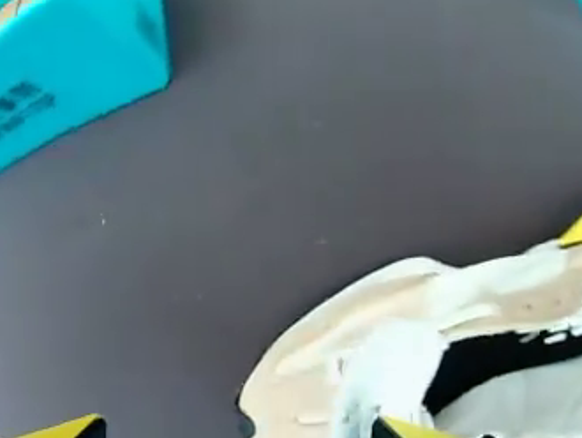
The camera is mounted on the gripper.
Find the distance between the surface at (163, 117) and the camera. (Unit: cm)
The surface at (163, 117) sits about 28.4 centimeters away.
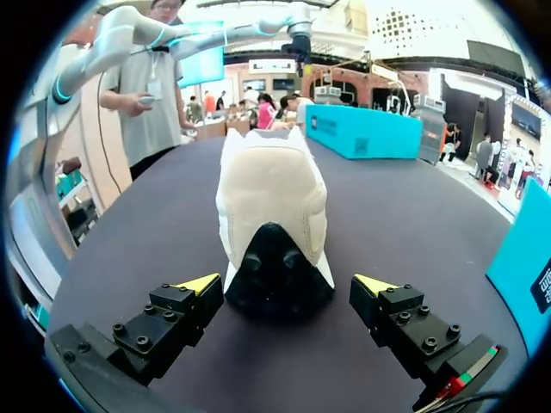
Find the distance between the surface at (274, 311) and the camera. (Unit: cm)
The surface at (274, 311) sits about 12.0 centimeters away.
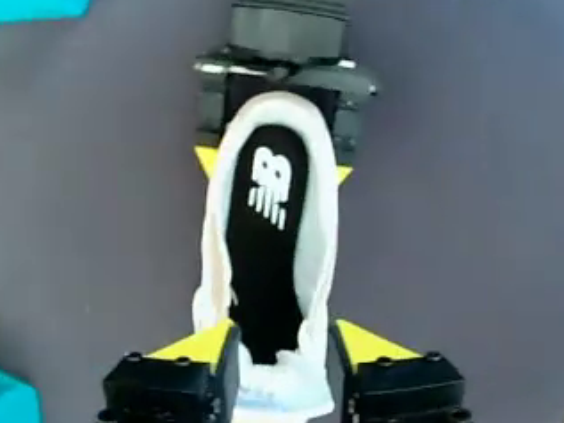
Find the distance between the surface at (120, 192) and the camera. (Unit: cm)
The surface at (120, 192) sits about 32.7 centimeters away.
